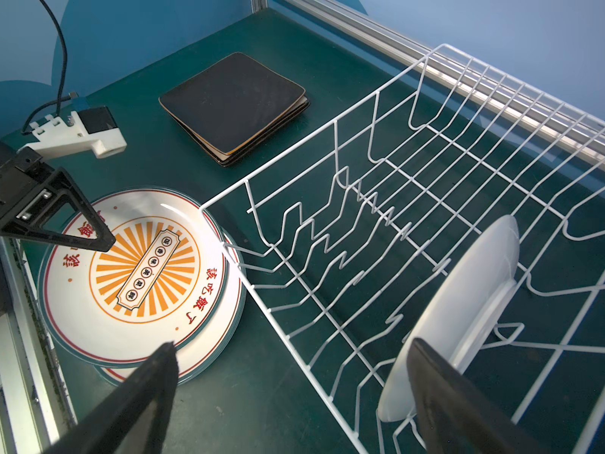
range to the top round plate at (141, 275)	13.1 in
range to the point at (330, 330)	12.9 in
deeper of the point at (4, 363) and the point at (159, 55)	The point at (159, 55)
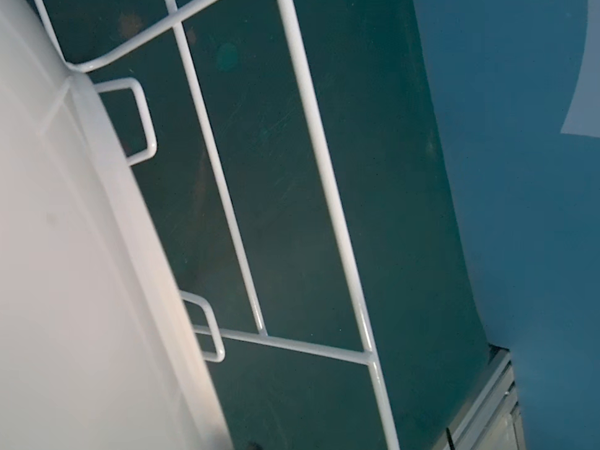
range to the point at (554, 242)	20.3 in
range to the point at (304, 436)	13.1 in
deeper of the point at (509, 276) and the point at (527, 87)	The point at (509, 276)
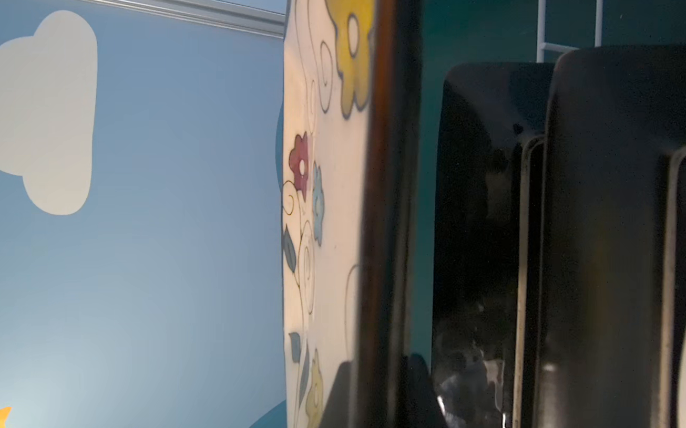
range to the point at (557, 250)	5.0 in
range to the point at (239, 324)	29.4 in
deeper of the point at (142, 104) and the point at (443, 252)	The point at (142, 104)
